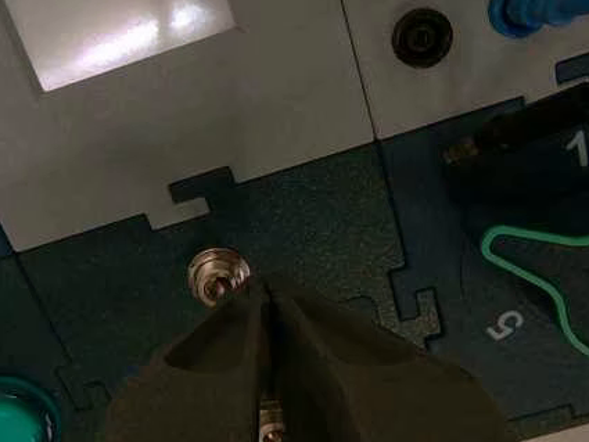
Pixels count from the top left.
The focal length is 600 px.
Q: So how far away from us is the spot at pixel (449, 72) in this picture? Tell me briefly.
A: Close to 14.8 centimeters.
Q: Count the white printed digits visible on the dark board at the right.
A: There are two white digits.
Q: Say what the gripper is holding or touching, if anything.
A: The gripper's fingertips are at a small round metallic part, and may be touching it.
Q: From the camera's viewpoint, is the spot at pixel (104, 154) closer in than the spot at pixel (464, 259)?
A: Yes.
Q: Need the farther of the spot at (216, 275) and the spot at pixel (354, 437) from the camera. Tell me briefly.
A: It's the spot at (216, 275).
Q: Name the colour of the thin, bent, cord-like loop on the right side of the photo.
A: Green
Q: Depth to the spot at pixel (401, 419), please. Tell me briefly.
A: Roughly 7.7 centimeters.
